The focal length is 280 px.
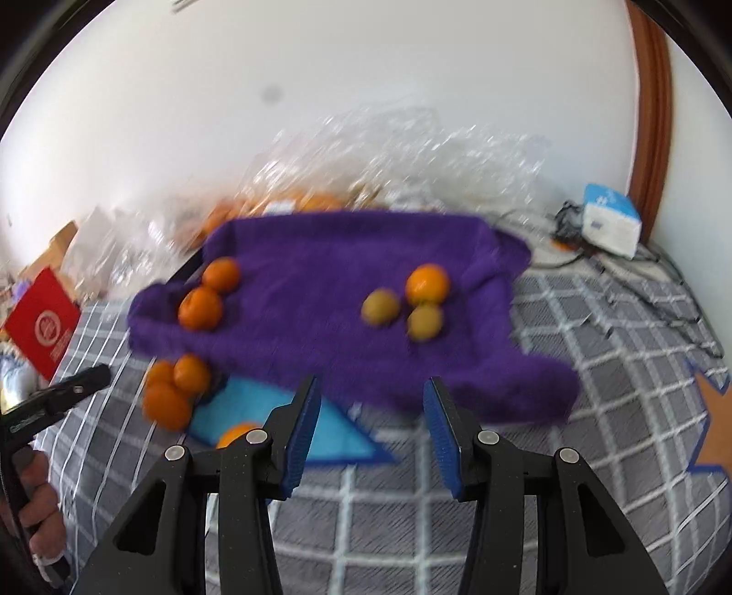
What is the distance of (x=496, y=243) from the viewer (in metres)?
0.24

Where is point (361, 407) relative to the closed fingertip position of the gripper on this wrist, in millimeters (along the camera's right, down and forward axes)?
(-7, 24, 44)

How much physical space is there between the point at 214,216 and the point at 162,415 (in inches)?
12.55

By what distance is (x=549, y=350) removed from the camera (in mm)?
184

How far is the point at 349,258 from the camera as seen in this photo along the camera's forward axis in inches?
11.48

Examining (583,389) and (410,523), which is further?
(583,389)

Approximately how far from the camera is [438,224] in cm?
28.3

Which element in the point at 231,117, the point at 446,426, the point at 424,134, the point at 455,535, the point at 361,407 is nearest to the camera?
the point at 446,426

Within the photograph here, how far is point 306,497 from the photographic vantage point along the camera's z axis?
0.436 ft

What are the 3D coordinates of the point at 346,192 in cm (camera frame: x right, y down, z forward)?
(-3.5, -16.7, 37.1)

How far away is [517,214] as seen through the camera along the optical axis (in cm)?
32.3

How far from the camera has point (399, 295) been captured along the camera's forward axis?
23.7 centimetres

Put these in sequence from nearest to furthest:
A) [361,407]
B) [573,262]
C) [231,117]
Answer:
[361,407]
[573,262]
[231,117]

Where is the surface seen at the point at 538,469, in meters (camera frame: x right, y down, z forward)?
(0.048, 0.045, 0.061)

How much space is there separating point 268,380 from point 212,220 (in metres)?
0.31

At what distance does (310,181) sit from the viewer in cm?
37.5

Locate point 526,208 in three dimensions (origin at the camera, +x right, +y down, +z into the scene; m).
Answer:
(0.212, -0.141, 0.326)

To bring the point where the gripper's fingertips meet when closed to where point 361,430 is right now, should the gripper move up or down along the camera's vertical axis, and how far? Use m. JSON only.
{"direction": "down", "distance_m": 0.036}

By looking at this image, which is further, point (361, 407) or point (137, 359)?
point (137, 359)

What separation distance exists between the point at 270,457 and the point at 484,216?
0.34 meters

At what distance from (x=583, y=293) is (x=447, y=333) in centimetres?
15.2

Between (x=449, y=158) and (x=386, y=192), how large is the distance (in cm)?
9.7

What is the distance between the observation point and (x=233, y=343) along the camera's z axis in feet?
0.57

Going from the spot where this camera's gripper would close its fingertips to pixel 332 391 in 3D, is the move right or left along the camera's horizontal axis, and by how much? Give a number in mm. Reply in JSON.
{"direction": "left", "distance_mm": 25}

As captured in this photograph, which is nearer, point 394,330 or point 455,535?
point 455,535

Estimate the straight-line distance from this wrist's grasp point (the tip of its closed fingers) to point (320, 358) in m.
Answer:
0.04

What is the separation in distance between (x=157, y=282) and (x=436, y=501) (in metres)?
0.32
